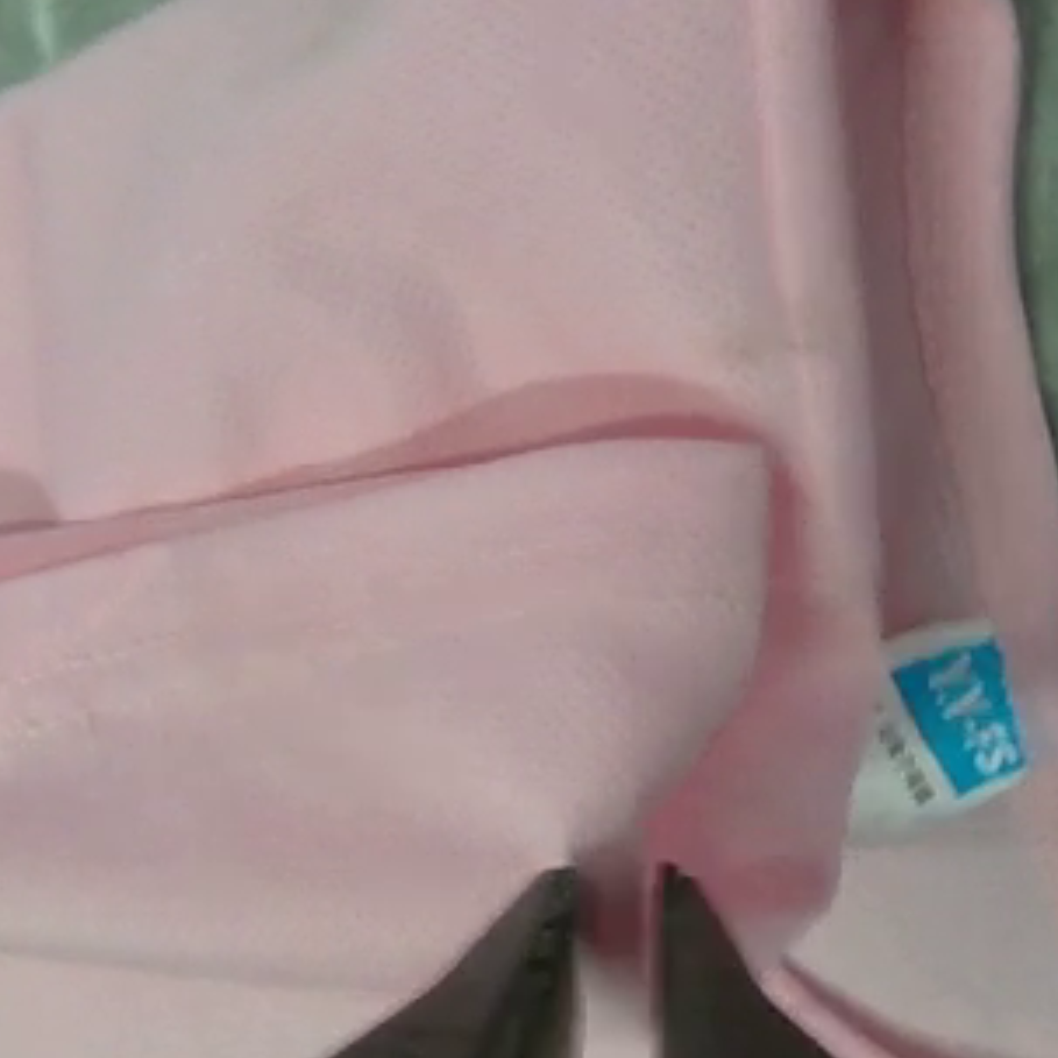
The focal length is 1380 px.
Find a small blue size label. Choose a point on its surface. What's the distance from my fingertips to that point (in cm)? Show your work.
Where the fingertips would meet: at (614, 907), depth ~ 14.9 cm
Small blue size label: at (951, 714), depth ~ 17.6 cm
Forward = object depth - fingertip depth = 17.6 - 14.9 = 2.7 cm
Right of the fingertips ~ 4.2 cm
Down from the fingertips ~ -2.1 cm
Distance = sqrt(forward**2 + right**2 + down**2) = sqrt(2.7**2 + 4.2**2 + (-2.1)**2) = 5.4 cm
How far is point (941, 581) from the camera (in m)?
0.17
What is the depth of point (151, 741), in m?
0.19
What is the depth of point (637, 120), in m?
0.15
